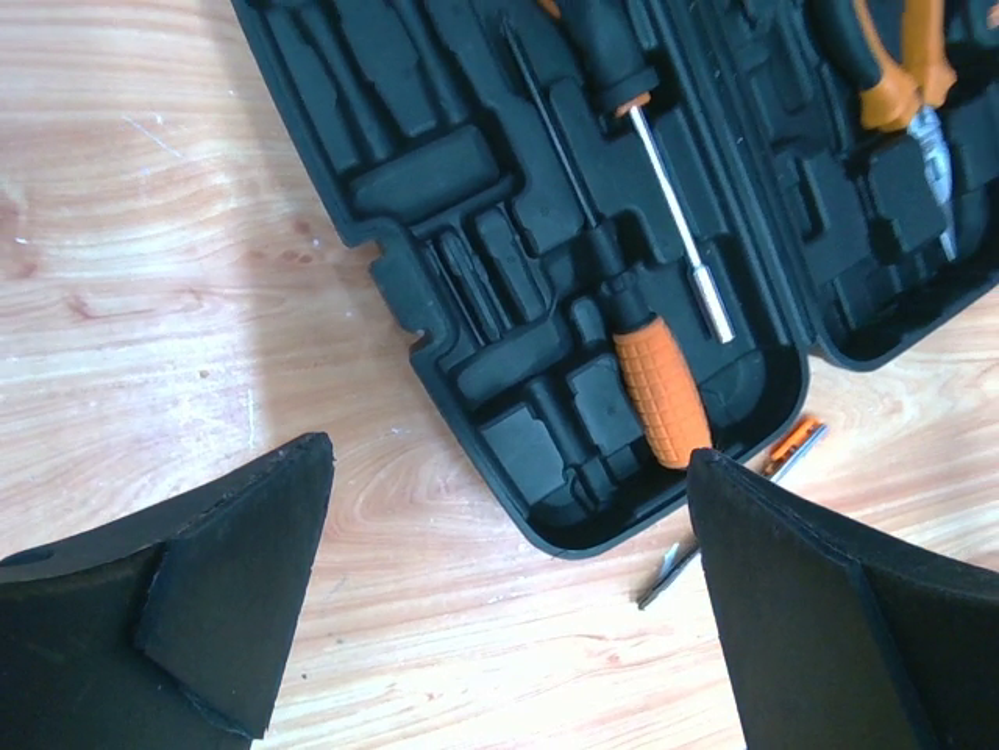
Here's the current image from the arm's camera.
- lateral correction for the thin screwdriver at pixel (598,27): right
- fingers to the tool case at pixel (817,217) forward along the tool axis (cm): 14
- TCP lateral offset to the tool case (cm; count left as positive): -13
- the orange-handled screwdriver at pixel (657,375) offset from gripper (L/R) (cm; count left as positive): -6
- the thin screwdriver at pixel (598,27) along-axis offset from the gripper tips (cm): 15
